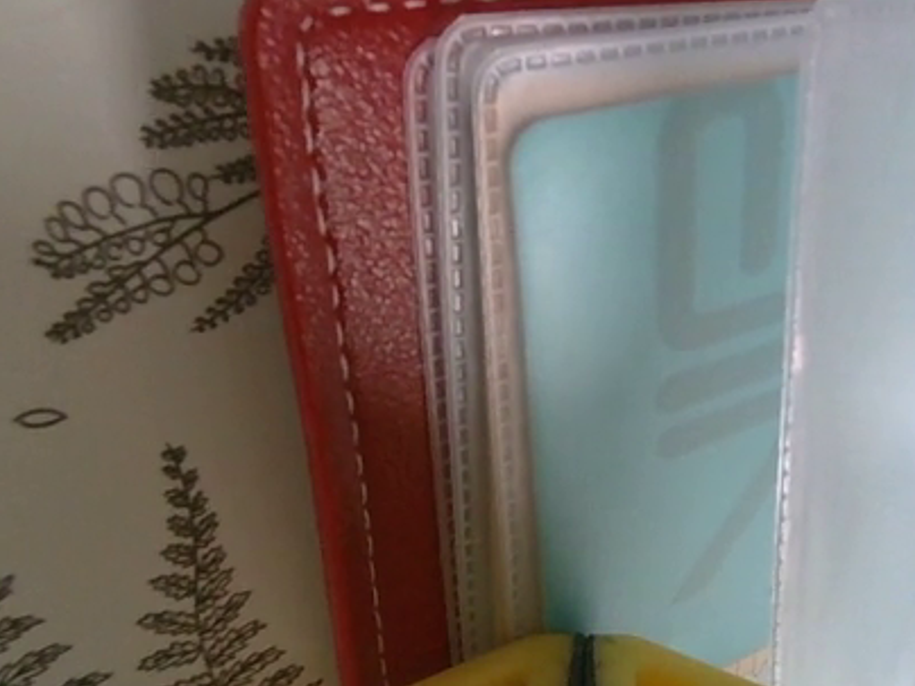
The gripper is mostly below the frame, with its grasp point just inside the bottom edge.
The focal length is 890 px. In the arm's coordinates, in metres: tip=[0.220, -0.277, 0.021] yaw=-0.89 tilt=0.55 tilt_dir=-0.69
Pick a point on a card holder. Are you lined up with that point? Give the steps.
Card holder: at (340, 261)
Going straight down, the gripper lands at: (537, 629)
Error right in the image ≈ -0.020 m
Error up in the image ≈ 0.047 m
Image right, in the arm's axes = (cos(yaw), sin(yaw)) = (cos(-0.89), sin(-0.89)) = (0.629, -0.777)
Image up, in the arm's axes = (-sin(yaw), cos(yaw)) = (0.777, 0.629)
Move = error right × image right + error up × image up = -0.020 × (0.629, -0.777) + 0.047 × (0.777, 0.629) = (0.024, 0.045) m
New position = tip + move = (0.220, -0.277) + (0.024, 0.045) = (0.244, -0.232) m
Length of the move = √(0.024² + 0.045²) = 0.051 m
Lined up (within 0.02 m)? 0.051 ≥ 0.02, so no
